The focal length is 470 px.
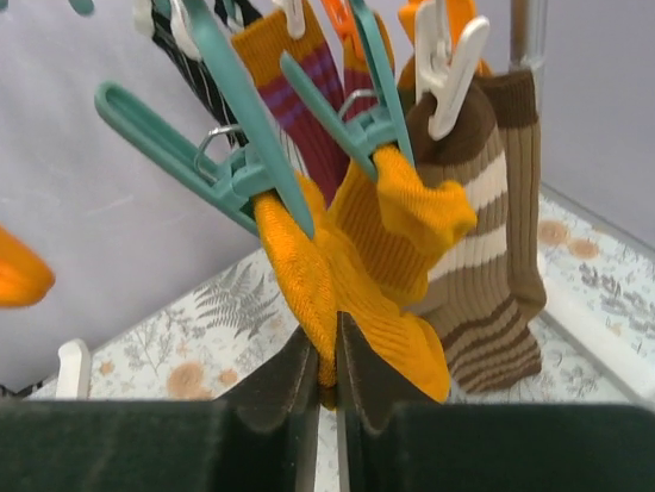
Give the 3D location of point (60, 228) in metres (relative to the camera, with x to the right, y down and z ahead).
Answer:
(-0.303, -0.020, 0.531)

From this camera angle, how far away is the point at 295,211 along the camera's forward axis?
0.135 m

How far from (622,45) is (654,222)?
18.4 centimetres

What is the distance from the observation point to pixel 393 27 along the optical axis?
0.597 m

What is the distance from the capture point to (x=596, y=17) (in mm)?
429

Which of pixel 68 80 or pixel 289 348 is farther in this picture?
pixel 68 80

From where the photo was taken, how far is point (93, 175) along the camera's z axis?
518 mm

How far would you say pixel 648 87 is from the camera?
418 mm

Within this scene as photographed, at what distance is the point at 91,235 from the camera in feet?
1.814

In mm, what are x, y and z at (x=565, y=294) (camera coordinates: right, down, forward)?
(234, 48, 455)

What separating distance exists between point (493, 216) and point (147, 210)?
44.5cm

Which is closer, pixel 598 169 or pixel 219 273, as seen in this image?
pixel 598 169

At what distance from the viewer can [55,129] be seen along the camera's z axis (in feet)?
1.563

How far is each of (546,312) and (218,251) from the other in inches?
16.47

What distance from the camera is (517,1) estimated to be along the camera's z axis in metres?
0.279

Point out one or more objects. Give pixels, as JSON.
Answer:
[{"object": "orange sock", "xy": [370, 268]}]

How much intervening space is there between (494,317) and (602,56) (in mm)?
300

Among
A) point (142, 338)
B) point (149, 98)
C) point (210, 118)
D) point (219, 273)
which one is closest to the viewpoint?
point (149, 98)
